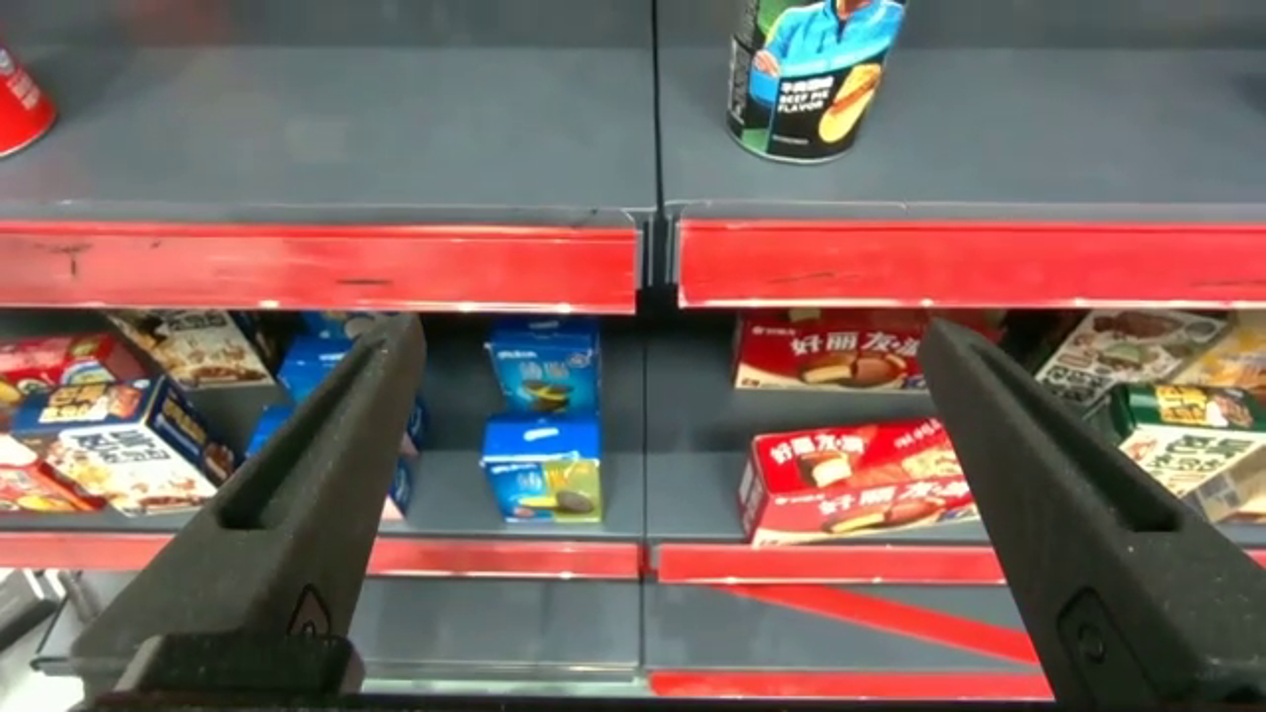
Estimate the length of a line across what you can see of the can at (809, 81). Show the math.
Physical size ≈ 6.6 cm
Opposite edges: (730, 81), (879, 81)
Apparent size = 879 − 730 = 149 px
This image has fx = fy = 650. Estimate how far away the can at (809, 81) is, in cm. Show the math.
Distance = focal length × physical size ÷ apparent size = 650 × 6.6 ÷ 149 = 28.8 cm
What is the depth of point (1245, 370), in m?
0.638
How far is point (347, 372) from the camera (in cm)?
10.1
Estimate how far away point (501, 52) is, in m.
0.377
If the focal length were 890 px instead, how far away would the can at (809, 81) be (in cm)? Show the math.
Distance = focal length × physical size ÷ apparent size = 890 × 6.6 ÷ 149 = 39.4 cm
